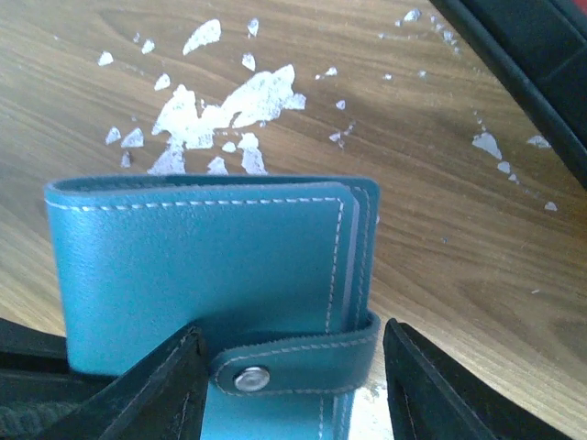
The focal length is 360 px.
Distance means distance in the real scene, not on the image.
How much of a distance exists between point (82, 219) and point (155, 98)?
0.527 feet

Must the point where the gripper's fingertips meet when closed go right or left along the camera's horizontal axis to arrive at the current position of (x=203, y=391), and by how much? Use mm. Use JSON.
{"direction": "left", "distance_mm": 25}

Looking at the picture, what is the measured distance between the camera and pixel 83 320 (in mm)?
85

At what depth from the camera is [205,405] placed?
3.73 inches

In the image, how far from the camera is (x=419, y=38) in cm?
16.3

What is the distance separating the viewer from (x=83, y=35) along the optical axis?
0.237 meters

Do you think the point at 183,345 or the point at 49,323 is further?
the point at 49,323

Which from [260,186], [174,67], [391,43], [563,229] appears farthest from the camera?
[174,67]

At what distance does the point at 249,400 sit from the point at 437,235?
105 mm

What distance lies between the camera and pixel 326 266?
8.6 cm

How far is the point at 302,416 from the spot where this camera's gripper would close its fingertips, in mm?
23

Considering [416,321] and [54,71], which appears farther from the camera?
[54,71]

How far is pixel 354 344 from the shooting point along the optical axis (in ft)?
0.294

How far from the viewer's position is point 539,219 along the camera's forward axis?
0.143m

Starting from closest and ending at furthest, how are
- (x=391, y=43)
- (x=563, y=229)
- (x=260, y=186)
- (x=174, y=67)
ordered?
(x=260, y=186) → (x=563, y=229) → (x=391, y=43) → (x=174, y=67)

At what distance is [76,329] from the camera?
0.284ft

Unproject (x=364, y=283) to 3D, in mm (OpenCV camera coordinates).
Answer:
(18, 16, 92)

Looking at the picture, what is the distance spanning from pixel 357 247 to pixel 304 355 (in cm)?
3.0

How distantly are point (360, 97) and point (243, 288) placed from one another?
0.123 m

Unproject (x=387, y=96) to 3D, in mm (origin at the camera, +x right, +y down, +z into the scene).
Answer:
(43, -58, 167)

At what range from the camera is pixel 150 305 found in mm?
83

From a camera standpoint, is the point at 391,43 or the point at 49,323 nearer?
the point at 391,43

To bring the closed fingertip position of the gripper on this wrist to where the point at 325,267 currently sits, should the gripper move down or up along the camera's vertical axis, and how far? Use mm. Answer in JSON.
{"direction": "up", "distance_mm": 22}

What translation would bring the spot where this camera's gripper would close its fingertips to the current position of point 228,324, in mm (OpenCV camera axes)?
(-16, -8, -9)

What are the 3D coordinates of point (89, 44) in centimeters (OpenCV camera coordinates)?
(-13.6, -11.7, 23.5)

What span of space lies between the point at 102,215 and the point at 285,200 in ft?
0.127
